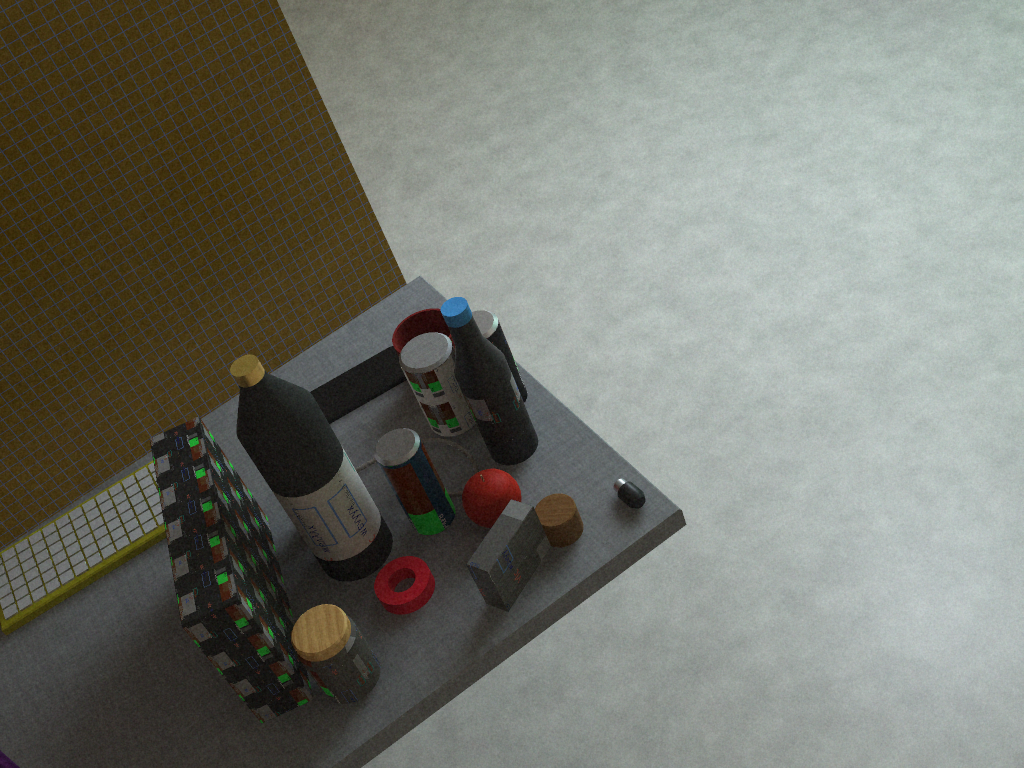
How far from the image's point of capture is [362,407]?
65.59 inches

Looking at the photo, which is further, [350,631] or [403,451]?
[403,451]

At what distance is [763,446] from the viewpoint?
231.1 centimetres

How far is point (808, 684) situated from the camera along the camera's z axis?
197.0cm

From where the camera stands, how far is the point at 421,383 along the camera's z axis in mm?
1514

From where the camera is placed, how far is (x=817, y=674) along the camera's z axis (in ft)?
6.488

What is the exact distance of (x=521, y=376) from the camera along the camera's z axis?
1.622 metres

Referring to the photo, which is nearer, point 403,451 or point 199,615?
point 199,615

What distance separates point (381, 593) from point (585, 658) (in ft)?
2.527

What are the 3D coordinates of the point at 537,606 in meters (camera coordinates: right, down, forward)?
(0.027, 0.235, 1.375)

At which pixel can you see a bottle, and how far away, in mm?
(309, 473), 1346 mm

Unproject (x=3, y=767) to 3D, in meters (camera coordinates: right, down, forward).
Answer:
(-0.484, 0.365, 1.239)

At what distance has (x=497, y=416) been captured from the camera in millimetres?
1465

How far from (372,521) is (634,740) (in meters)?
0.753

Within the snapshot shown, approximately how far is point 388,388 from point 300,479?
0.342 meters

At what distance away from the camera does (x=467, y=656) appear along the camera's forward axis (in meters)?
1.357

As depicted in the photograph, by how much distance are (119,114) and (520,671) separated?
1.081 meters
